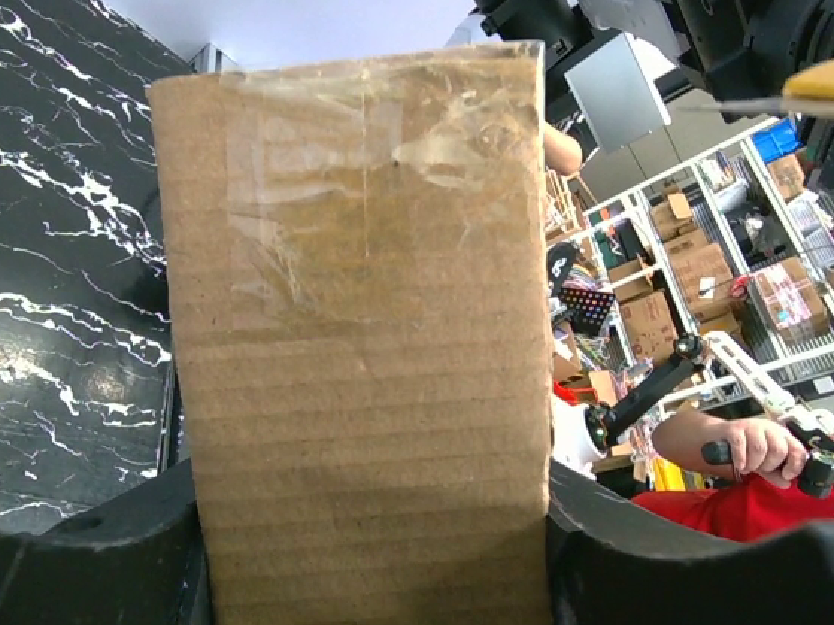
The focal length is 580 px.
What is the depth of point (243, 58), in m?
0.77
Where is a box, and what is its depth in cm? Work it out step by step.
Position in the image: (354, 220)
Edge pixels: (183, 396), (547, 361)
Span in pixels = √((547 − 183)² + (396 − 361)²) = 366 px
Real span ≈ 5.2 cm
Distance from the camera = focal length × real span ÷ span in pixels = 580 × 5.2 ÷ 366 = 8.2 cm
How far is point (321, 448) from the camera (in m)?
0.08
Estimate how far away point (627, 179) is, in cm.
434.3
